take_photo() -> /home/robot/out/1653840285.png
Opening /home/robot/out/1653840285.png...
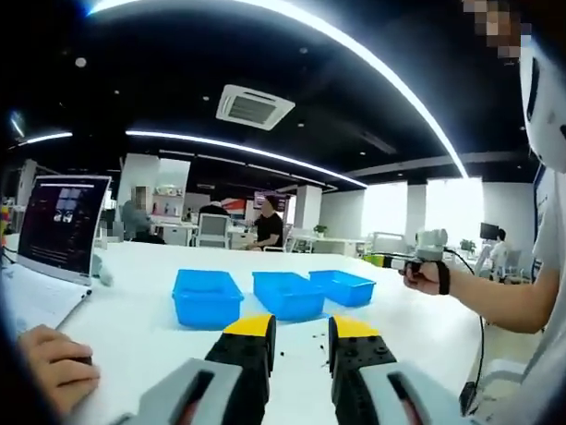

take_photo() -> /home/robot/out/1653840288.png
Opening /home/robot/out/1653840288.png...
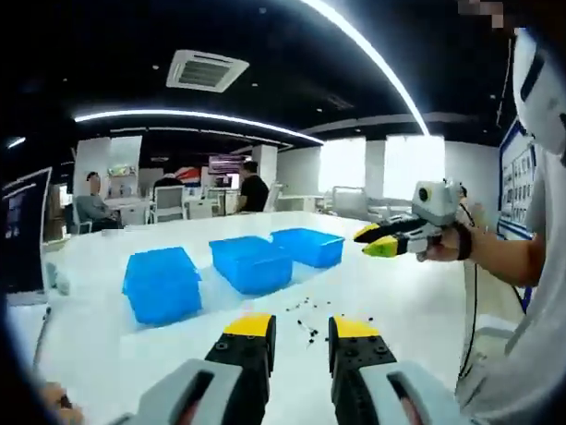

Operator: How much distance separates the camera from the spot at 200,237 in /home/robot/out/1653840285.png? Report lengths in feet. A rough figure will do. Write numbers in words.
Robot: eight feet
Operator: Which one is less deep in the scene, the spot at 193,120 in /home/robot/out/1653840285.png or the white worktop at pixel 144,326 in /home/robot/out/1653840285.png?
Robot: the white worktop at pixel 144,326 in /home/robot/out/1653840285.png
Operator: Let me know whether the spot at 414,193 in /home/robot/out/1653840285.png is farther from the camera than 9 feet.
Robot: yes
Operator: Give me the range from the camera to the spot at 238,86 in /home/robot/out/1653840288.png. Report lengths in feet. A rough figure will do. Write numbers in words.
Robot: eight feet
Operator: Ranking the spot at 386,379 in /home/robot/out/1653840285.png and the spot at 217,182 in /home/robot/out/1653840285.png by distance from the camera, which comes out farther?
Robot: the spot at 217,182 in /home/robot/out/1653840285.png
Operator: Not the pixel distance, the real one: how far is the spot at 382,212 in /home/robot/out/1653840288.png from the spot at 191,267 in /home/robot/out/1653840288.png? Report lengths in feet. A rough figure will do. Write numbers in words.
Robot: seven feet
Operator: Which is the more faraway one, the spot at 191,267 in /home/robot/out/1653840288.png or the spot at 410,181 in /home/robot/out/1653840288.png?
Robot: the spot at 410,181 in /home/robot/out/1653840288.png
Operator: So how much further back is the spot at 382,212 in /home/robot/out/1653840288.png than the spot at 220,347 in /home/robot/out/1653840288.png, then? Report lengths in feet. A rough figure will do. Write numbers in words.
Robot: seven feet
